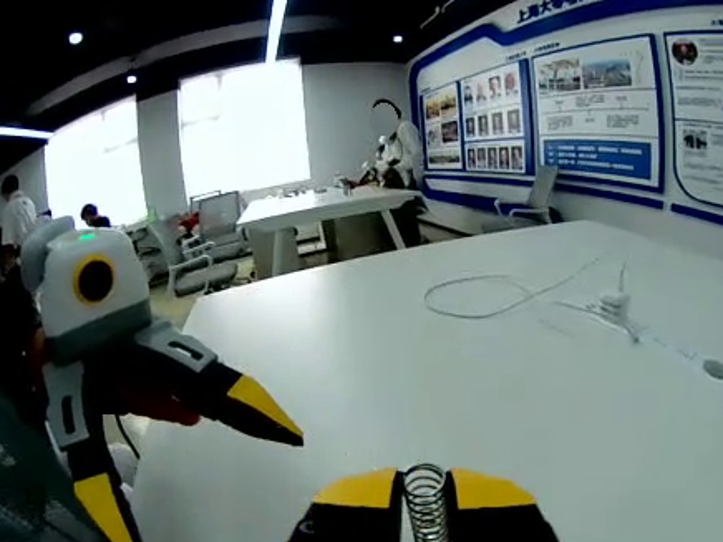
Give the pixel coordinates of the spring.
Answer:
(423, 508)

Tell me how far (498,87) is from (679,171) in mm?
1943

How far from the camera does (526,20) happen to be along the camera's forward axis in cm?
218.8

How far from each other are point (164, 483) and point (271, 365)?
0.201 m

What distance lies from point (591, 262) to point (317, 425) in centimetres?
61.7

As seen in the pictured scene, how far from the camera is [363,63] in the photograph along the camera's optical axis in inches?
171.63

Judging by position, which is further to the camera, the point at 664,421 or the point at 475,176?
the point at 475,176

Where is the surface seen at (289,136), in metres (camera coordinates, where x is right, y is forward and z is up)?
(-1.012, 4.372, 1.790)

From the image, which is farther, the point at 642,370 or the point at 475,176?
the point at 475,176

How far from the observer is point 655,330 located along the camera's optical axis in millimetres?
329

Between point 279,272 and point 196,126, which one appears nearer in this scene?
point 279,272

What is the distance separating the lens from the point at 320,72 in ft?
13.943

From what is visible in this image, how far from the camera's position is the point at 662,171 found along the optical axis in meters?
1.478

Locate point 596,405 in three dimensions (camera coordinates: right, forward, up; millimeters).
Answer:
(208, 244, -119)

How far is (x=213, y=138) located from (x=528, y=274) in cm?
456.8

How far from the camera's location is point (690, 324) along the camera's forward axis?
1.055 ft

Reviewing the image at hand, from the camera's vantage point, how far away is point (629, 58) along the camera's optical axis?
1.437 meters

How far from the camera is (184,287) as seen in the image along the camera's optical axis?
228.1 centimetres
